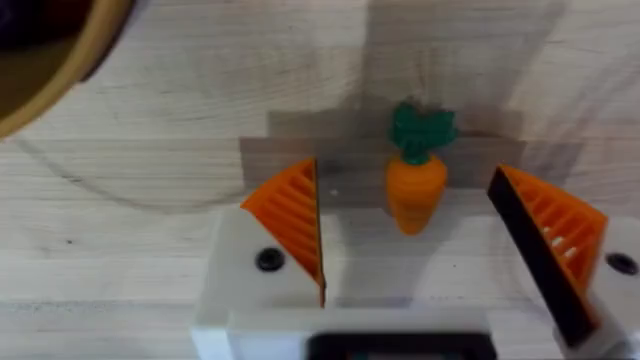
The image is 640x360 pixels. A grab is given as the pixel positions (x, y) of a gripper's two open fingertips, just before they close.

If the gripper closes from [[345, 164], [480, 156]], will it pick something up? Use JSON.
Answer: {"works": true}

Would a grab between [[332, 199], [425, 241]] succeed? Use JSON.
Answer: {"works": false, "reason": "slips"}

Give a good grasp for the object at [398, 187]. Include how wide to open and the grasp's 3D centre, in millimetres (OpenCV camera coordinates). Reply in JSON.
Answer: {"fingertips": [[363, 169], [456, 177]], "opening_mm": 50, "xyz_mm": [49, -5, 191]}

